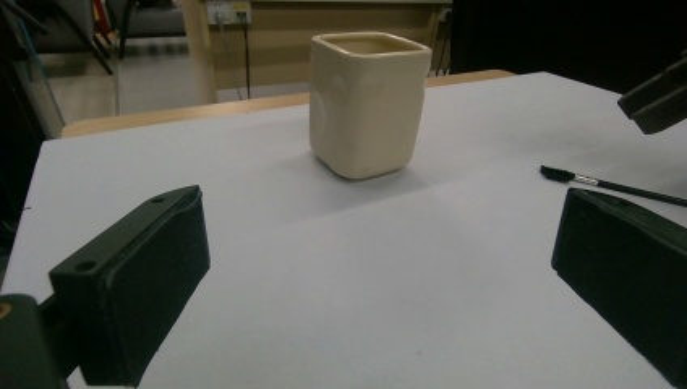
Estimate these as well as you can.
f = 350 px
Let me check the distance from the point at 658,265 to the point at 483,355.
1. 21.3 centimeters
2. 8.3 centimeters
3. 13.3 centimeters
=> 3
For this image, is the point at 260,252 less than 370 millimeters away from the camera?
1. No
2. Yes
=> 2
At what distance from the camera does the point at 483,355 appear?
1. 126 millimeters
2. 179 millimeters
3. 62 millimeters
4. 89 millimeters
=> 2
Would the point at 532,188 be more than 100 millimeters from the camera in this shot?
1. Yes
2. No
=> 1
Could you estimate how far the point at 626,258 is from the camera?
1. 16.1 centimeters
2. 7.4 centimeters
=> 2
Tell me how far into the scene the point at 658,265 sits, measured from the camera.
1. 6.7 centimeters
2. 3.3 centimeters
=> 1
